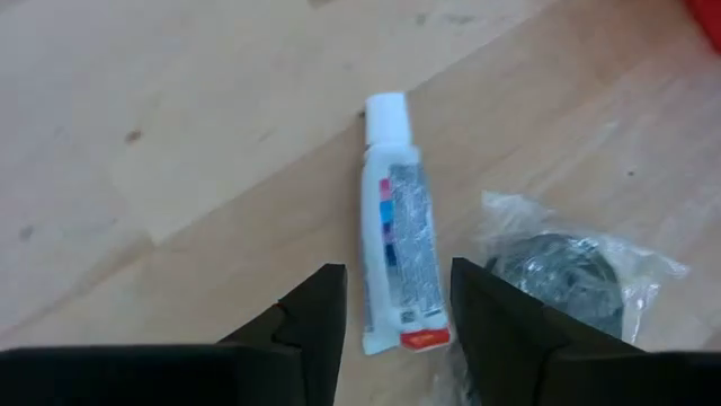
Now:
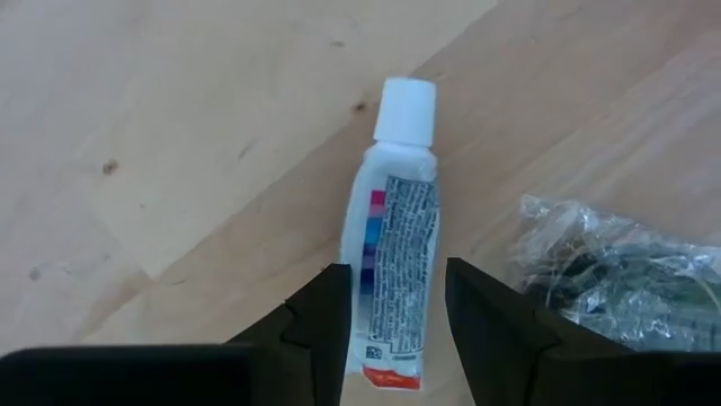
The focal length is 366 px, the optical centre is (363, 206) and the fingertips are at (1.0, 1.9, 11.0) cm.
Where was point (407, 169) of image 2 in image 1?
[402, 158]
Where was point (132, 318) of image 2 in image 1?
[131, 281]
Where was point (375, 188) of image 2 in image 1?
[381, 178]
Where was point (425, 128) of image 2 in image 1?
[404, 128]
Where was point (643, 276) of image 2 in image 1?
[567, 256]
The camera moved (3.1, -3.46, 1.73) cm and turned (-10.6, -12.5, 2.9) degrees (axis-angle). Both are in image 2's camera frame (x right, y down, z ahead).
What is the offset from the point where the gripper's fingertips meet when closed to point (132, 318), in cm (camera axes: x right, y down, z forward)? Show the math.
Match in image 1: (131, 281)
Lens distortion: small
Without the rotation = (131, 281) rotated by (10.6, 12.5, -2.9) degrees = (236, 216)
Disparity in x = 236 - 132 = 104 px
Pixels from centre = 236 - 363 = -127 px
Depth = (focal length * move right - pixels from centre * move ahead) / disparity = (366 * 3.1 - (-127) * 1.73) / 104 = (1134.6 - (-219.71)) / 104 = 1354.31 / 104 = 13.0 cm
Right of the camera = (x - centre x) * depth / focal length = (132 - 363) * 13.0 / 366 = -8.2 cm
Down from the camera = (y - centre y) * depth / focal length = (318 - 206) * 13.0 / 366 = 4.0 cm
Offset = (right, down, depth) - fingertips = (-8.2, 4.0, 13.0) - (1.0, 1.9, 11.0) = (-9.2, 2.1, 2.0) cm
Between the fingers? no
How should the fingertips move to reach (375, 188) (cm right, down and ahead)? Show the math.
Match in image 1: (381, 178)
Lens distortion: small
Without the rotation = (381, 178) rotated by (10.6, 12.5, -2.9) degrees = (462, 102)
Disparity in x = 462 - 375 = 87 px
Pixels from centre = 462 - 363 = 99 px
Depth = (focal length * move right - pixels from centre * move ahead) / disparity = (366 * 3.1 - 99 * 1.73) / 87 = (1134.6 - 171.27) / 87 = 963.33 / 87 = 11.1 cm
Right of the camera = (x - centre x) * depth / focal length = (375 - 363) * 11.1 / 366 = 0.4 cm
Down from the camera = (y - centre y) * depth / focal length = (188 - 206) * 11.1 / 366 = -0.5 cm
Offset = (right, down, depth) - fingertips = (0.4, -0.5, 11.1) - (1.0, 1.9, 11.0) = (-0.6, -2.4, 0.1) cm
Between the fingers? no
